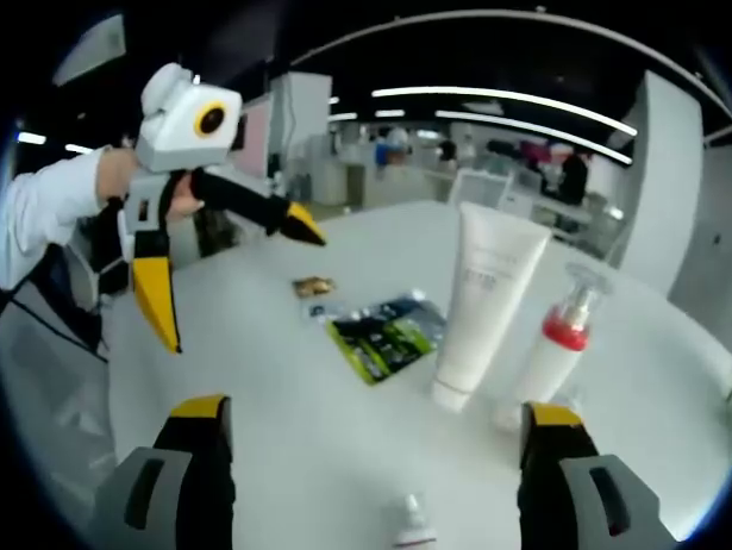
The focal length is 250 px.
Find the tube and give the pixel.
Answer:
(487, 301)

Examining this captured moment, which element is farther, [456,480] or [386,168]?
[386,168]

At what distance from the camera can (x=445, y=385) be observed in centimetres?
20.7

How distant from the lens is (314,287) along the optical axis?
406 mm

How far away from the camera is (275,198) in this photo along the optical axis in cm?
21.2

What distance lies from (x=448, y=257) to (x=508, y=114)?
485.0cm

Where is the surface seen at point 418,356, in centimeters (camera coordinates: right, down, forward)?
(6.0, 9.4, 27.7)

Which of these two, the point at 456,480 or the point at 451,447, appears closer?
the point at 456,480

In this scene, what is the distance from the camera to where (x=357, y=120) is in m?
4.626

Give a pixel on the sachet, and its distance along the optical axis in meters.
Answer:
(388, 335), 0.309 meters

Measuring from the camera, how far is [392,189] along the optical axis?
2.714 m

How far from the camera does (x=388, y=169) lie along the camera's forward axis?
2.650m

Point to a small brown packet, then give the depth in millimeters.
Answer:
(314, 285), 411 millimeters

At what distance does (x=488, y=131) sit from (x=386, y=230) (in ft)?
15.682

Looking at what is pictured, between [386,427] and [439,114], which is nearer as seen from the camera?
[386,427]

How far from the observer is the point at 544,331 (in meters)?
0.141

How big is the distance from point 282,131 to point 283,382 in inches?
177.65

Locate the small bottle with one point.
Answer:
(412, 532)

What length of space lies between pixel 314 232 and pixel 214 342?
0.206 meters

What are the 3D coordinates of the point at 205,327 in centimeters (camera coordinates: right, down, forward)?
(-23.2, 7.3, 30.4)

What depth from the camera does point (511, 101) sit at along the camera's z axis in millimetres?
3298
